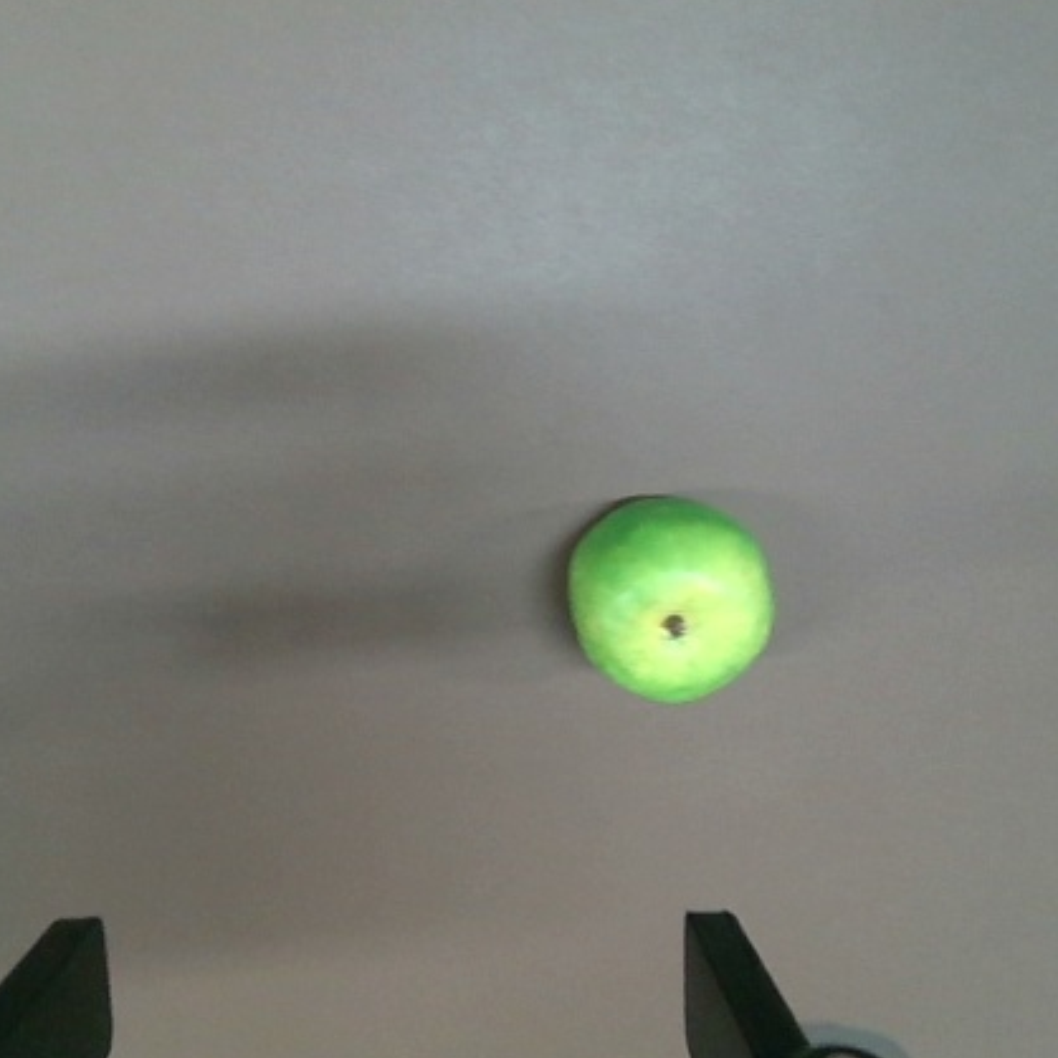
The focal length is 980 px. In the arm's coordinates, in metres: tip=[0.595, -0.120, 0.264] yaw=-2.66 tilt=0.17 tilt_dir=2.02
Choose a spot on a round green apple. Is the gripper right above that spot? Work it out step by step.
Round green apple: at (672, 603)
Going straight down, the gripper lands at: (432, 541)
Offset right in the picture ≈ 0.090 m
Offset up in the picture ≈ -0.010 m
Picture right, in the arm's axes = (cos(yaw), sin(yaw)) = (cos(-2.66), sin(-2.66)) = (-0.886, -0.463)
Picture up, in the arm's axes = (-sin(yaw), cos(yaw)) = (0.463, -0.886)
Move = offset right * picture right + offset up * picture up = 0.090 * (-0.886, -0.463) + (-0.010) * (0.463, -0.886) = (-0.084, -0.033) m
Goal = tip + move = (0.595, -0.120) + (-0.084, -0.033) = (0.511, -0.153) m
Distance to move = sqrt((-0.084)^2 + (-0.033)^2) = 0.090 m
Lined up (within 0.02 m)? 0.090 >= 0.02, so no
